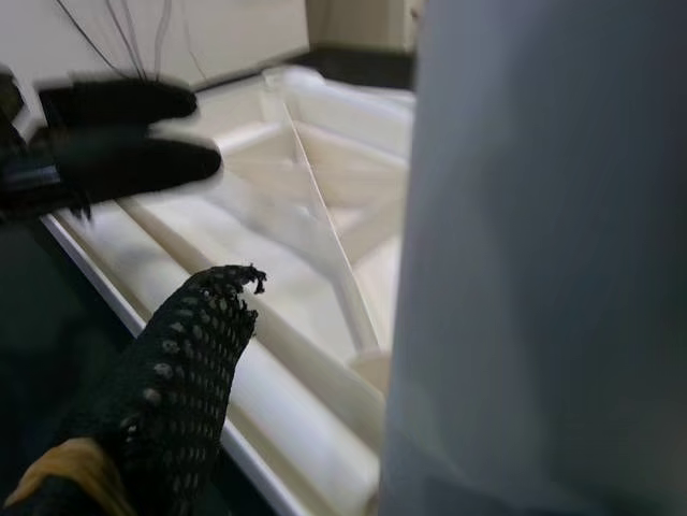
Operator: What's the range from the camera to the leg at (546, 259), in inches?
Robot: About 2.0 in.
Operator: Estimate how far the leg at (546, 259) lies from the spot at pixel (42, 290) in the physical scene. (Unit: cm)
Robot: About 31.3 cm.
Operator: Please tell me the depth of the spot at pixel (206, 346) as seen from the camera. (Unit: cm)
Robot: About 7.2 cm.
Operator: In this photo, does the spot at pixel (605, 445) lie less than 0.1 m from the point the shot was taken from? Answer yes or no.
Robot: Yes.
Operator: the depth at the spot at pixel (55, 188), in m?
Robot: About 0.141 m.
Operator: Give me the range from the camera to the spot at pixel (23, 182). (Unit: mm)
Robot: About 137 mm.
